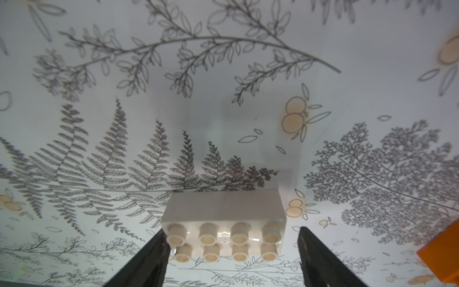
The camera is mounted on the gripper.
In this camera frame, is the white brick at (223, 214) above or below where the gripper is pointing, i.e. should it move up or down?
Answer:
Go up to aim at the white brick at (223, 214).
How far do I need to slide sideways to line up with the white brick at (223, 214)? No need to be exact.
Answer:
Approximately 5 mm left.
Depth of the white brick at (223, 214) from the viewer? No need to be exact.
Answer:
Close to 82 mm.
